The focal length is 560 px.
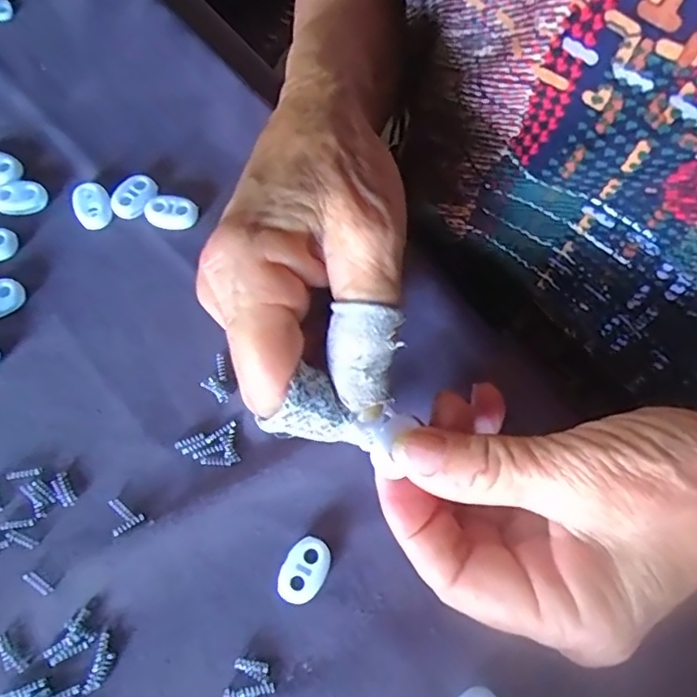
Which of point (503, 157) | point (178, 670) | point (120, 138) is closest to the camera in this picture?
point (178, 670)

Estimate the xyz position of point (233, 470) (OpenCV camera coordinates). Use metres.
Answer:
(-0.044, 0.046, 0.212)

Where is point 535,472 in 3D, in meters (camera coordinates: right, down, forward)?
(0.053, 0.035, 0.159)

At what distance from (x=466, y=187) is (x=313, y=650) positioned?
18.9cm

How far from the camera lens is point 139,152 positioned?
0.867ft

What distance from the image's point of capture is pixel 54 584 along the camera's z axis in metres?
0.20

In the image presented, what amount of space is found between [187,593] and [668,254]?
209 millimetres

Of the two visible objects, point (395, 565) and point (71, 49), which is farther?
point (71, 49)

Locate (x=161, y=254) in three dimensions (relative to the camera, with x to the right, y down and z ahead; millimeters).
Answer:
(-83, -42, 248)

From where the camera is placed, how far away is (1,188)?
24.7 cm

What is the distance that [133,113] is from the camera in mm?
270

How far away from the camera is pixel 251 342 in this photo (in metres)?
0.16

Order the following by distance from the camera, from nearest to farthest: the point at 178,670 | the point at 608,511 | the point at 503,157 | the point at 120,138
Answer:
1. the point at 608,511
2. the point at 178,670
3. the point at 503,157
4. the point at 120,138

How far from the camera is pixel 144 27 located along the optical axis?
283 millimetres

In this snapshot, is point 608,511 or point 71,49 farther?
point 71,49

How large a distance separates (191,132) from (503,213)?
153 millimetres

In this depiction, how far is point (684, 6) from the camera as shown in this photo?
0.479 ft

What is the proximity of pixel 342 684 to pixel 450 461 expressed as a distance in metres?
0.09

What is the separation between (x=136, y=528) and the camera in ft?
0.67

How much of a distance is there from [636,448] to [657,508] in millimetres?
17

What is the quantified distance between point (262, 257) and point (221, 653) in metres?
0.14

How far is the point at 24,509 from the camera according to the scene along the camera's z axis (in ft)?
0.68

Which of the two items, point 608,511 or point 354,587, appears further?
point 354,587
